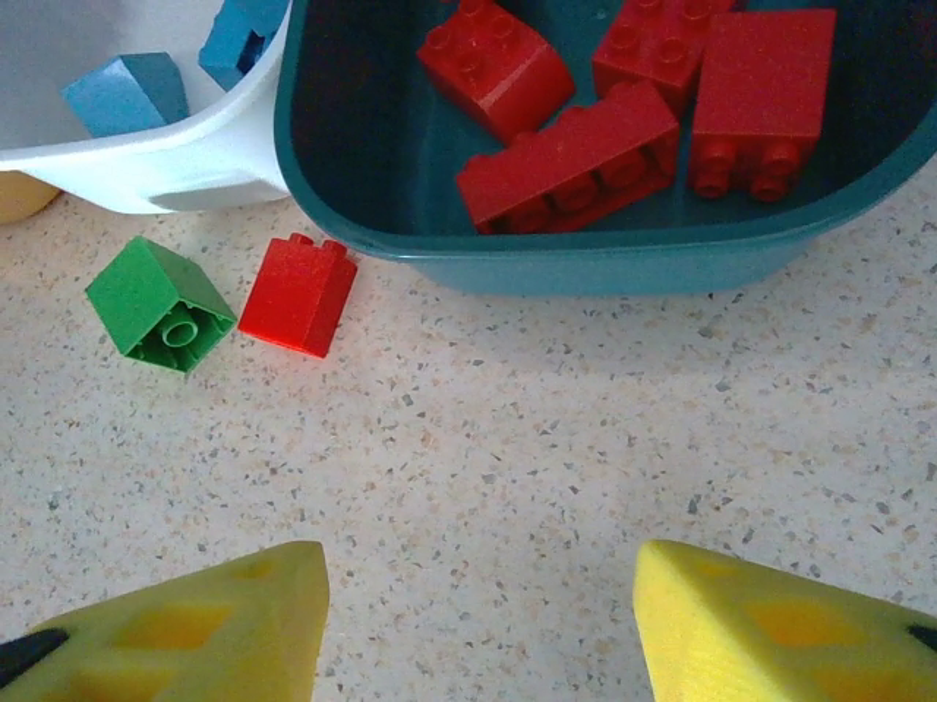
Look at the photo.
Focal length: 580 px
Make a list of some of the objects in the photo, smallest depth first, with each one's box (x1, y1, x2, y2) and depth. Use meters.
red toy brick: [690, 10, 836, 202]; 0.152 m
red toy brick: [457, 82, 679, 234]; 0.162 m
red toy brick: [593, 0, 745, 117]; 0.173 m
white plastic bin: [0, 0, 288, 214]; 0.191 m
teal plastic bin: [275, 0, 937, 295]; 0.193 m
red toy brick: [417, 0, 575, 143]; 0.195 m
green toy brick: [86, 237, 237, 373]; 0.206 m
red toy brick: [239, 234, 357, 358]; 0.208 m
blue toy brick: [199, 0, 266, 91]; 0.220 m
blue toy brick: [61, 53, 189, 137]; 0.233 m

